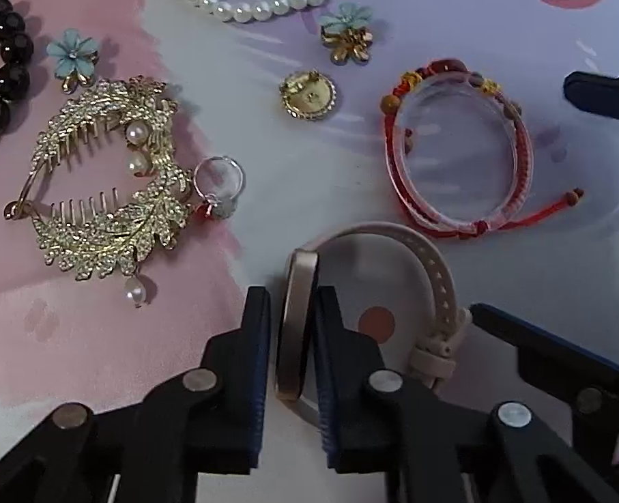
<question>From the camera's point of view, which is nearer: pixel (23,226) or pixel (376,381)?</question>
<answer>Pixel (376,381).</answer>
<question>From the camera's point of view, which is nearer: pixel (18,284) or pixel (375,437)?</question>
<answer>Pixel (375,437).</answer>
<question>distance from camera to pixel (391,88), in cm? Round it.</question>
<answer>15 centimeters.</answer>
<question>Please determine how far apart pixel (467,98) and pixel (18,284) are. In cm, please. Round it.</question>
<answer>19 centimeters.</answer>
